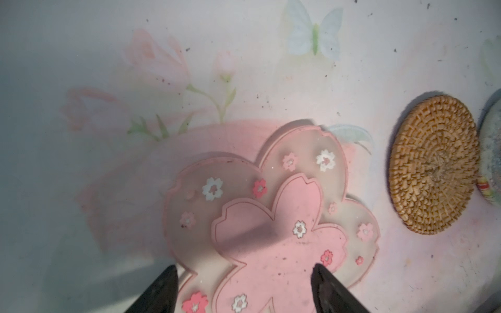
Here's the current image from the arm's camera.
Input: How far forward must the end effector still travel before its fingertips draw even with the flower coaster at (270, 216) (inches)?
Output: approx. 0.8 inches
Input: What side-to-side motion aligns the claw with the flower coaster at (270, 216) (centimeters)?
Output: 1.6 centimeters right
